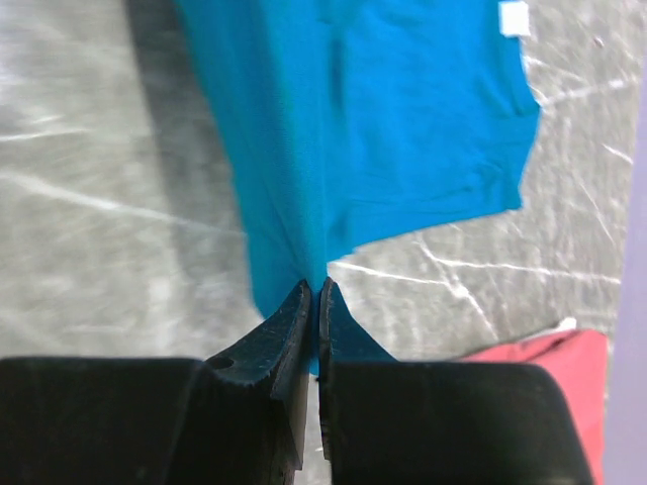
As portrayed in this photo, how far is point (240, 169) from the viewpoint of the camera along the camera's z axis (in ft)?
0.820

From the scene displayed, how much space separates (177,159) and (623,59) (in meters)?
0.475

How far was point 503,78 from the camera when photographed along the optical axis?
349 mm

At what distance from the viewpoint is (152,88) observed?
234 mm

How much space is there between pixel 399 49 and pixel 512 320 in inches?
11.50

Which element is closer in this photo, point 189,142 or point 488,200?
point 189,142

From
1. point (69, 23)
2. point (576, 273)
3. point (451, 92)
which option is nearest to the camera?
point (69, 23)

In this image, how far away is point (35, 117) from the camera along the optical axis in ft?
0.695

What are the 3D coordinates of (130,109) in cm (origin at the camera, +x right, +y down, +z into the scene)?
(-11.7, -7.6, 23.1)

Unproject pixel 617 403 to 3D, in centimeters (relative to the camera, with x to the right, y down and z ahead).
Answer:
(38.3, 21.9, 52.7)

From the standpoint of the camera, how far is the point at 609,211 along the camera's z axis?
0.462m

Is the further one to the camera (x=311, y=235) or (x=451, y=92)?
(x=451, y=92)

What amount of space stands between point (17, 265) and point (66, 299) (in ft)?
0.101

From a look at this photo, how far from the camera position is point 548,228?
41.8cm

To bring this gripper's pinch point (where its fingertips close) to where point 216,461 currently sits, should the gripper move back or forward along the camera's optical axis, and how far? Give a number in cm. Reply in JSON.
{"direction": "back", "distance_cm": 10.9}

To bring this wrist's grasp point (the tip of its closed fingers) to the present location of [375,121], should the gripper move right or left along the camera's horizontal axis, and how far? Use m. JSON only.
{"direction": "right", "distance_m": 0.039}

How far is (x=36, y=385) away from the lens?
0.107ft

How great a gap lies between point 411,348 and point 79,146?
11.66 inches

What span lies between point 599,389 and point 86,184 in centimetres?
50.5

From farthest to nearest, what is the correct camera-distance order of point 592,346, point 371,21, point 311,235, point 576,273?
1. point 576,273
2. point 592,346
3. point 371,21
4. point 311,235

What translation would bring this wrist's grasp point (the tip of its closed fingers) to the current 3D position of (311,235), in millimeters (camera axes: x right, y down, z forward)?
(-3, -20, 14)

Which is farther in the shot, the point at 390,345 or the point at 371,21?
the point at 390,345

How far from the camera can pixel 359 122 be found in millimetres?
294

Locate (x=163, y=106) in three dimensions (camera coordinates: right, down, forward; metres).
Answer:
(-0.101, -0.080, 0.238)

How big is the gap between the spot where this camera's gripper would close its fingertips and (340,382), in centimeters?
11.7

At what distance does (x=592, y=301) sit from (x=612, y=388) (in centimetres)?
14.9

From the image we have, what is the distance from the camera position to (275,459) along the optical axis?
6.8cm
